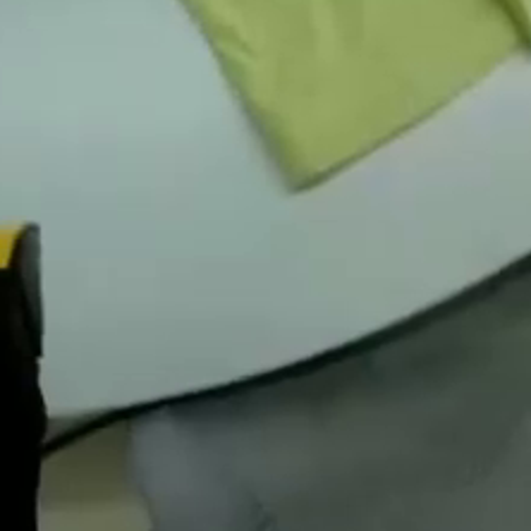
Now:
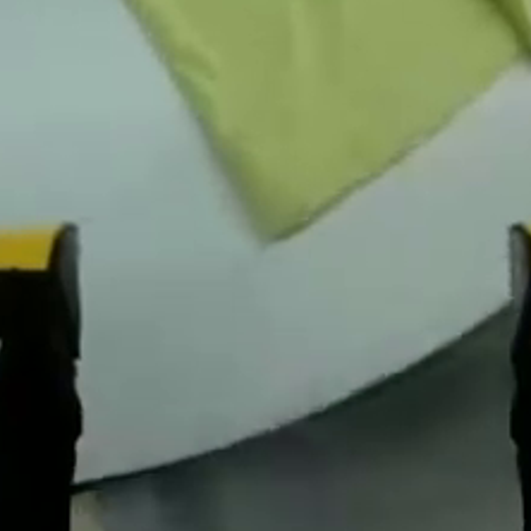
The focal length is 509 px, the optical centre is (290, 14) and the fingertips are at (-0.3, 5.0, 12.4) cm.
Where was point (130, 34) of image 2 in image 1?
[178, 18]
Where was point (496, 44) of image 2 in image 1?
[496, 34]
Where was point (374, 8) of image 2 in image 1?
[388, 0]
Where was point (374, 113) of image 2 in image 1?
[387, 90]
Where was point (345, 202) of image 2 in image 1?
[361, 161]
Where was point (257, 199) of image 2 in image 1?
[283, 156]
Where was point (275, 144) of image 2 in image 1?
[301, 111]
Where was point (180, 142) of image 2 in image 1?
[217, 108]
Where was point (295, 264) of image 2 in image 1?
[315, 214]
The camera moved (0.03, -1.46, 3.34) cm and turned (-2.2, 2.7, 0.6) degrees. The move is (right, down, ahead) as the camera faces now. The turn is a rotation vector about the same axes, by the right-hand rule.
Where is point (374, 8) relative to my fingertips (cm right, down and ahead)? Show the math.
In image 1: (388, 0)
Lens distortion: small
Corrected for the turn = (388, 0) rotated by (2.2, -2.7, -0.6) degrees = (363, -20)
Shift in y = -20 − 8 = -28 px
Pixels from centre = -20 − 14 = -34 px
Depth = (focal length × move down − pixels from centre × move ahead) / shift = (509 × (-1.46) − (-34) × 3.34) / (-28) = (-743.14 − (-113.56)) / (-28) = -629.58 / (-28) = 22.5 cm
Right of the camera = (x − centre x) × depth / focal length = (374 − 290) × 22.5 / 509 = 3.7 cm
Down from the camera = (y − centre y) × depth / focal length = (8 − 14) × 22.5 / 509 = -0.3 cm
From the fingertips = (right, down, depth) − fingertips = (3.7, -0.3, 22.5) − (-0.3, 5.0, 12.4) = (4.0, -5.3, 10.1) cm
Between the fingers? no
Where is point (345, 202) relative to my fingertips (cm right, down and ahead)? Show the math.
In image 1: (361, 161)
Lens distortion: small
Corrected for the turn = (361, 161) rotated by (2.2, -2.7, -0.6) degrees = (337, 139)
Shift in y = 139 − 202 = -63 px
Pixels from centre = 139 − 14 = 125 px
Depth = (focal length × move down − pixels from centre × move ahead) / shift = (509 × (-1.46) − 125 × 3.34) / (-63) = (-743.14 − 417.5) / (-63) = -1160.64 / (-63) = 18.4 cm
Right of the camera ≈ 2.1 cm
Down from the camera ≈ 7.1 cm
From the fingertips = (right, down, depth) − fingertips = (2.1, 7.1, 18.4) − (-0.3, 5.0, 12.4) = (2.4, 2.1, 6.0) cm
Between the fingers? no
